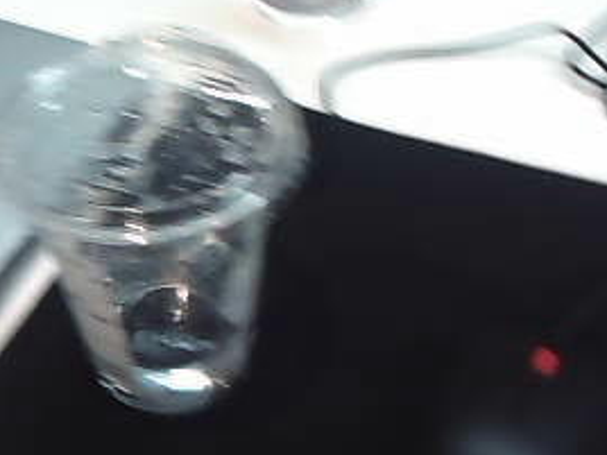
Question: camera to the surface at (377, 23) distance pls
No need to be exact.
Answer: around 55 centimetres

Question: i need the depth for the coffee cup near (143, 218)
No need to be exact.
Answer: around 29 centimetres

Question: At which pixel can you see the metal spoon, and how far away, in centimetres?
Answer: not in frame

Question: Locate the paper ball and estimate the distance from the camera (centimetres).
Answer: paper ball not visible

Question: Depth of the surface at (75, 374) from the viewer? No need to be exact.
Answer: around 38 centimetres

